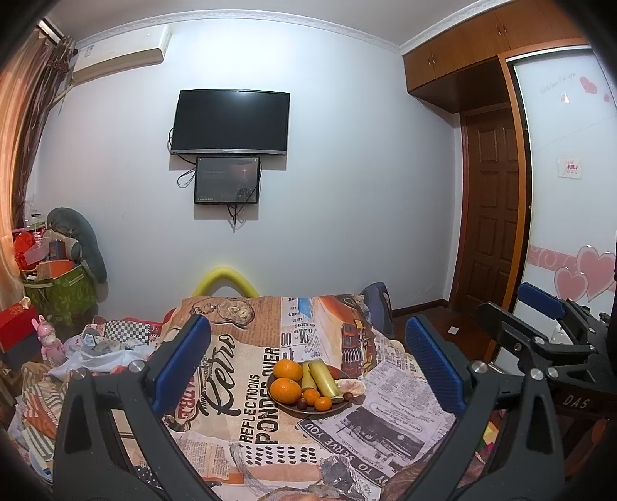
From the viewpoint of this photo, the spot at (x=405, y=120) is 66.0 inches away.
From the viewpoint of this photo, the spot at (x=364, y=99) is 60.3 inches away.
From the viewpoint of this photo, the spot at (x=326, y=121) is 58.4 inches away.
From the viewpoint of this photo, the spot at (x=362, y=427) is 13.8 inches away.
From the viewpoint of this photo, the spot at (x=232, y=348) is 22.3 inches away.
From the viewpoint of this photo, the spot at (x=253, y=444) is 11.8 inches away.
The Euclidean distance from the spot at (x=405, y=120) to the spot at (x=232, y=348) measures 79.7 inches.
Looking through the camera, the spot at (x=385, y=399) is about 16.7 inches away.
